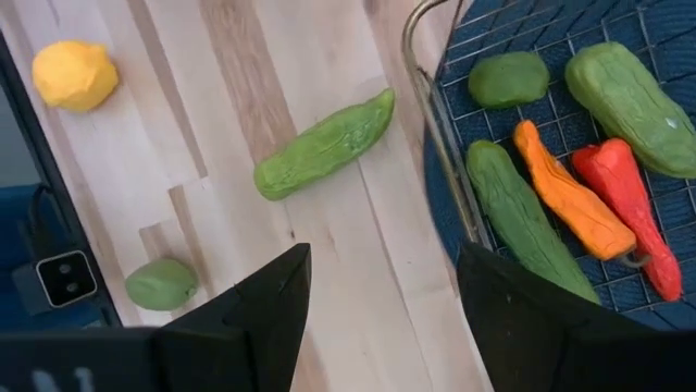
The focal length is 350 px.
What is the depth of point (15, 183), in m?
0.34
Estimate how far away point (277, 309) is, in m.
0.07
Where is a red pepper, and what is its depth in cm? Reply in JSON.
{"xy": [631, 212], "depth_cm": 25.6}
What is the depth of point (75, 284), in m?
0.32
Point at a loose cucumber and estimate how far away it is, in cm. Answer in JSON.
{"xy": [324, 143], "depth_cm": 26.6}
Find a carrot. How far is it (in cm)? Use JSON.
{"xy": [571, 204], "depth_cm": 26.0}
